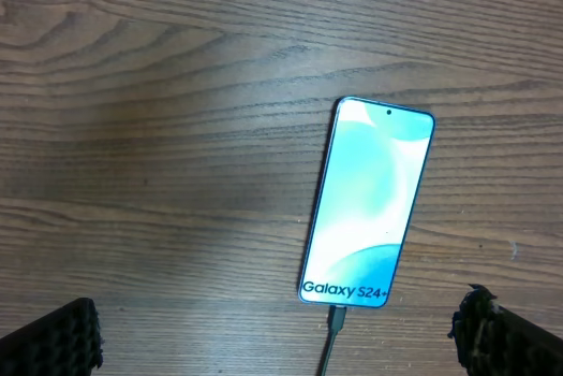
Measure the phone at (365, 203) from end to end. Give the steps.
Physical span ~ 15.6 cm
Endpoints: (344, 305), (387, 105)
Span in pixels = sqrt((387 - 344)**2 + (305 - 105)**2) = 205 px
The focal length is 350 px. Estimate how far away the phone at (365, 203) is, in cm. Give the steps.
Distance = focal length * physical span / span in pixels = 350 * 15.6 / 205 = 26.6 cm
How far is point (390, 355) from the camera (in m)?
0.31
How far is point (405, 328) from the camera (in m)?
0.30
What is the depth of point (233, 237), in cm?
26.1
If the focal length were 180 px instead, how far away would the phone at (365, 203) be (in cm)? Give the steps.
Distance = focal length * physical span / span in pixels = 180 * 15.6 / 205 = 13.7 cm
